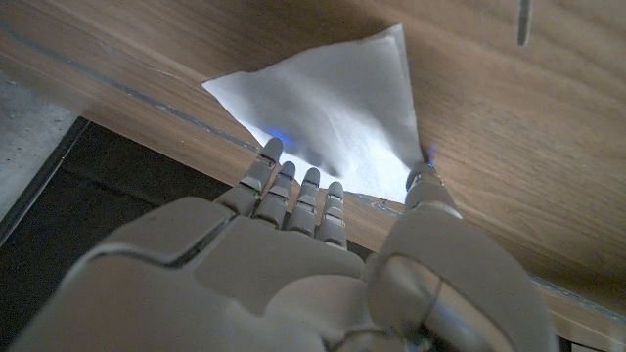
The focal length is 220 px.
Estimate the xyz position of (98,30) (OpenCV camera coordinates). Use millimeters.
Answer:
(-165, -107, 164)

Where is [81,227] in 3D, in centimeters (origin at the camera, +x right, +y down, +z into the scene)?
(-48.0, 8.2, 44.3)

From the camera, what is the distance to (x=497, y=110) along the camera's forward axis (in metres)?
0.098

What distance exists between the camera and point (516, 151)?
112 mm

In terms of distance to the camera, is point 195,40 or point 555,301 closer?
point 195,40

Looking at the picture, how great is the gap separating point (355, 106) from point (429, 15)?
0.177 ft

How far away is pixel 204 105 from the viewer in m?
0.201

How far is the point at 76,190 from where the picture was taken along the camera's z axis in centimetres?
45.9

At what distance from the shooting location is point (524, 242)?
19.5 cm

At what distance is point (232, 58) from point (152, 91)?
14.2cm

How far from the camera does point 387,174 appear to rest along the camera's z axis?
6.93 inches

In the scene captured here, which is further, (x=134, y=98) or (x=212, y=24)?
(x=134, y=98)

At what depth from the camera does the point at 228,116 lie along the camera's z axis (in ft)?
0.666

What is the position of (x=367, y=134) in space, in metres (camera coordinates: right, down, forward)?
(0.033, -0.030, 0.143)

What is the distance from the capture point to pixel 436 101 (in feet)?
0.345

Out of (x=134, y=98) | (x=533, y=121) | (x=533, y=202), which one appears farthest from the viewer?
(x=134, y=98)

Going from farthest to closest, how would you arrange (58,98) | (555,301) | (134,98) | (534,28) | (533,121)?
(58,98), (555,301), (134,98), (533,121), (534,28)

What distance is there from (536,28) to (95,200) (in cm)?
66.8

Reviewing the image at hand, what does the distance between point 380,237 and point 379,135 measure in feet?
0.844

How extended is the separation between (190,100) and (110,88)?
138 mm

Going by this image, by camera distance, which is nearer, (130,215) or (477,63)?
(477,63)

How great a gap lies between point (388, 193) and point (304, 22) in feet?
0.494

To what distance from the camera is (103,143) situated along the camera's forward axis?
48.5 centimetres
